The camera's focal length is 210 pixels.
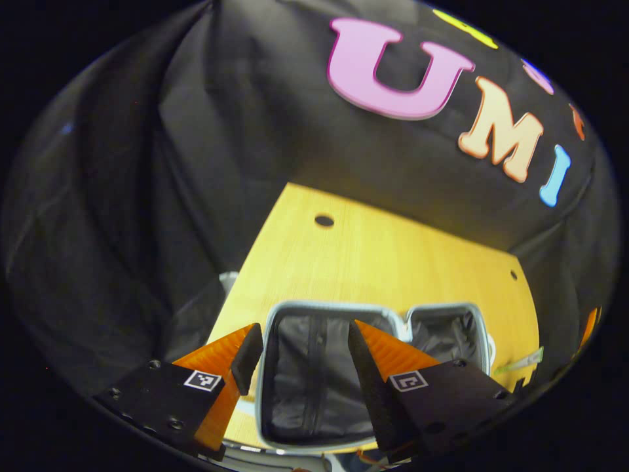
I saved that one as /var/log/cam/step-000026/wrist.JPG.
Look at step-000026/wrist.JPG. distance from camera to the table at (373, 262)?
48.4 cm.
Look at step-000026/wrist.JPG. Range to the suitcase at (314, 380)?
24.3 cm.
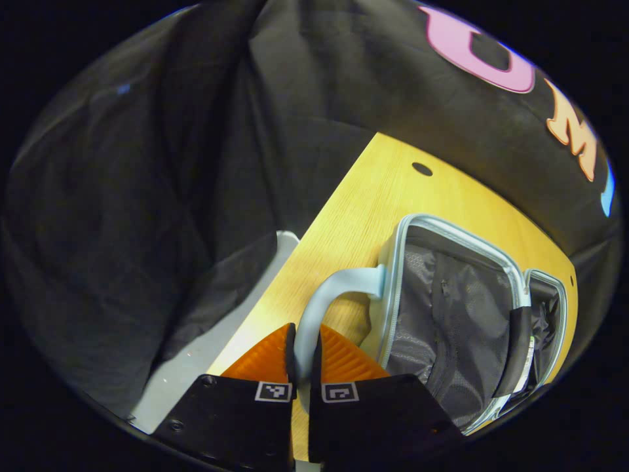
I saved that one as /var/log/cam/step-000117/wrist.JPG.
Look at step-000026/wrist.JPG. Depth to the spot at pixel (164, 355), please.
61.4 cm.
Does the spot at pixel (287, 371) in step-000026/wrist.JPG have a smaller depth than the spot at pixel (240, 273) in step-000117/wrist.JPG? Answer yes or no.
Yes.
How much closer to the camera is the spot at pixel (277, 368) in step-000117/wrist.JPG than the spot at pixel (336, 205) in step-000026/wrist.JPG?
53.0 cm.
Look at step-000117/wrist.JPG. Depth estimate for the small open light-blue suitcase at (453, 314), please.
18.3 cm.
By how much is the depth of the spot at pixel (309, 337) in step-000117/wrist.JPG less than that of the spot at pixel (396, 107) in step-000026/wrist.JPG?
24.3 cm.
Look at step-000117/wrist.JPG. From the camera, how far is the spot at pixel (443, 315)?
18.4 cm.
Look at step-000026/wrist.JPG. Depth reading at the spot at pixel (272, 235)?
48.3 cm.
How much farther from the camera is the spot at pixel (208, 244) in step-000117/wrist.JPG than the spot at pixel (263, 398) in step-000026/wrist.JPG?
45.3 cm.
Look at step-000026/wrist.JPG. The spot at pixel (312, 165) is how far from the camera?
55.6 cm.
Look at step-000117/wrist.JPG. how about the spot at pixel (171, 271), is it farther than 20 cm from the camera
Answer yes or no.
Yes.
